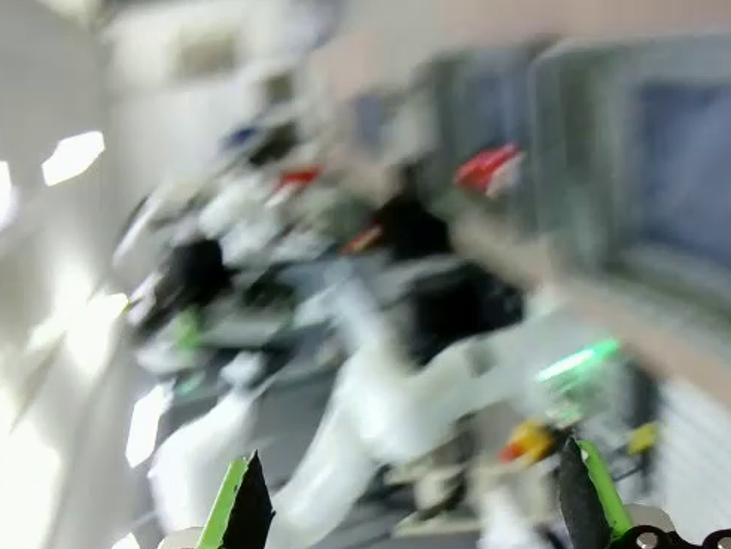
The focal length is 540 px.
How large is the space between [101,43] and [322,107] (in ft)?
13.170

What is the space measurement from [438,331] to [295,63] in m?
3.997

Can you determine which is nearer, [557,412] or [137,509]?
[557,412]

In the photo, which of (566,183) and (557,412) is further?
(557,412)

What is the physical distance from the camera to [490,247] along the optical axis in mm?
859

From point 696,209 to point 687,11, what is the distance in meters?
0.171

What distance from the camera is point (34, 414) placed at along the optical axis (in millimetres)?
2504

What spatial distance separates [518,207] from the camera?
0.581 meters

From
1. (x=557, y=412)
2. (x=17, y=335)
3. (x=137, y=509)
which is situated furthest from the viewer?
(x=137, y=509)

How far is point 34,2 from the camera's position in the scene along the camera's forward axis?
3359mm

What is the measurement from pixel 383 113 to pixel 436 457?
148.8 centimetres

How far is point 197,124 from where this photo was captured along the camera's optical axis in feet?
18.635

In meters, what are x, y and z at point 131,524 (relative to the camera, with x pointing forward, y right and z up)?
(3.342, -1.685, -1.741)

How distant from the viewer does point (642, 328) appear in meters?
0.515

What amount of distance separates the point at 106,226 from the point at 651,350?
5.001 m

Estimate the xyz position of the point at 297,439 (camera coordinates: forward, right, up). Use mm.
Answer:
(4439, -586, -1388)

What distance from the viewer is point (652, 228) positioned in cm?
46.4

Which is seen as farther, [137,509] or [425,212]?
[137,509]

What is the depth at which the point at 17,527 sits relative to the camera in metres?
1.938

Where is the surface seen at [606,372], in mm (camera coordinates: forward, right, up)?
(805, 386, -153)

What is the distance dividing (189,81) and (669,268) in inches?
232.45

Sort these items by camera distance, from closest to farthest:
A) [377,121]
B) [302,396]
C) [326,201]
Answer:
[377,121] → [326,201] → [302,396]

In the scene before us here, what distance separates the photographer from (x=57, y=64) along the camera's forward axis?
12.691 feet
